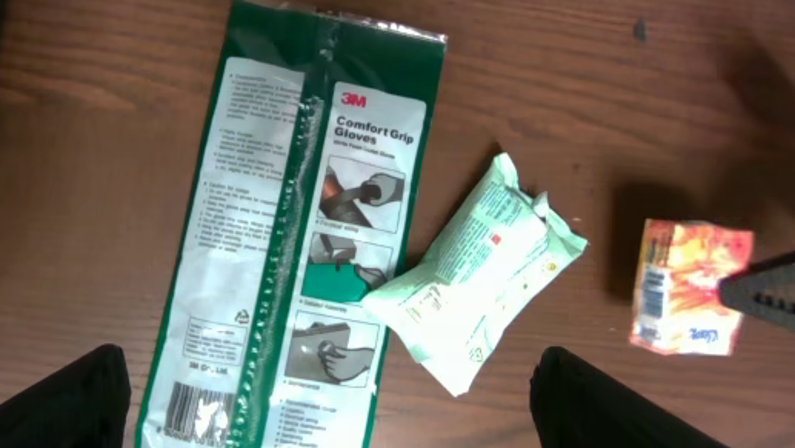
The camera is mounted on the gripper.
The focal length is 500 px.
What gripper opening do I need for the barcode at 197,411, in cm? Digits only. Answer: 3.5
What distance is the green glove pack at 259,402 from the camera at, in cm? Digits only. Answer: 28.2
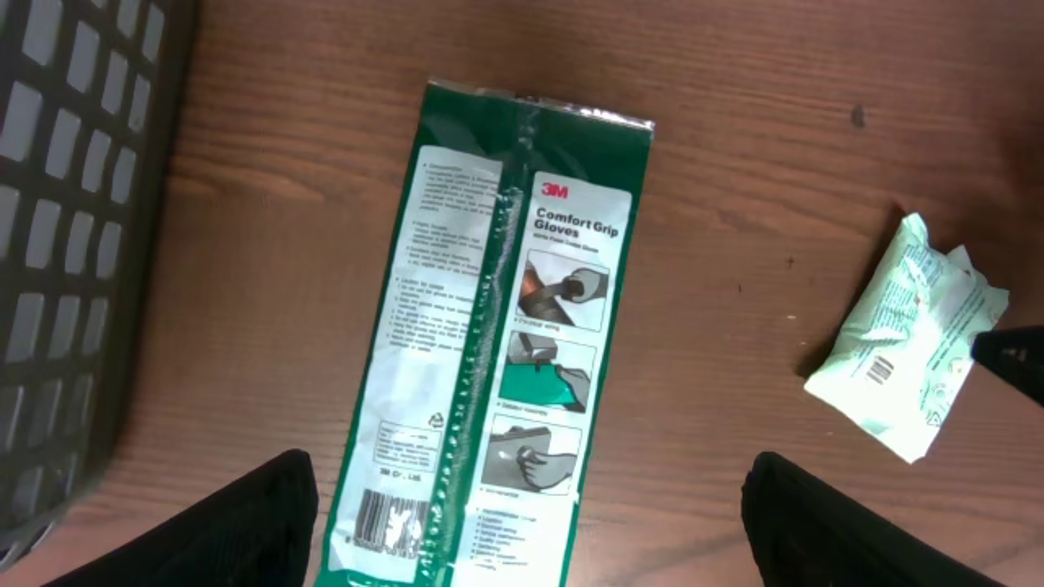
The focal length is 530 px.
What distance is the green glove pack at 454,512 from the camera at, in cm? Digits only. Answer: 28.2
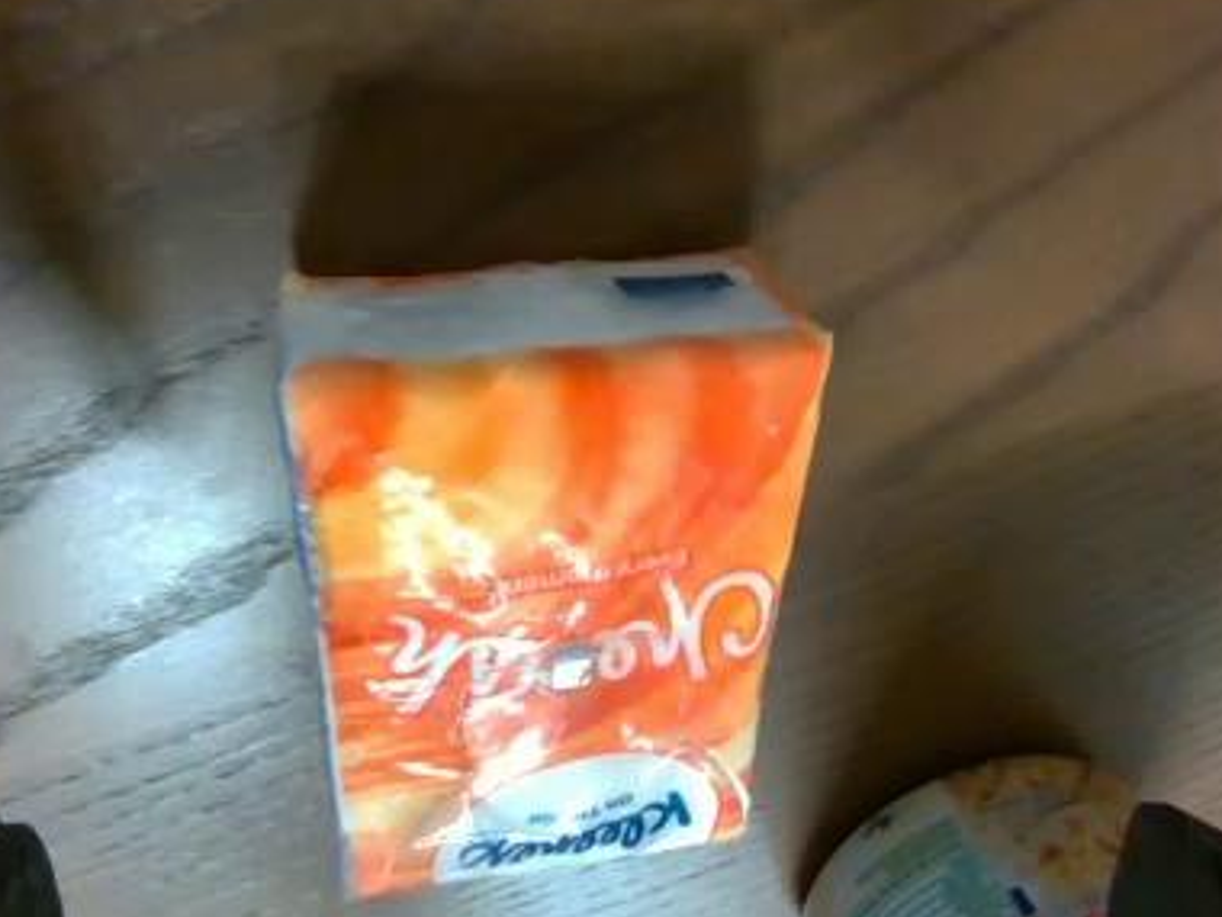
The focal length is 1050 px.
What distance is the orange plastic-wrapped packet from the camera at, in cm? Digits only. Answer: 9.3
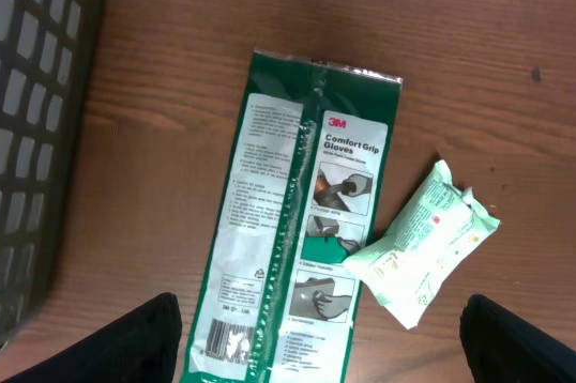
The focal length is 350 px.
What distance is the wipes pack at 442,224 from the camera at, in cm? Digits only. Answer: 28.6
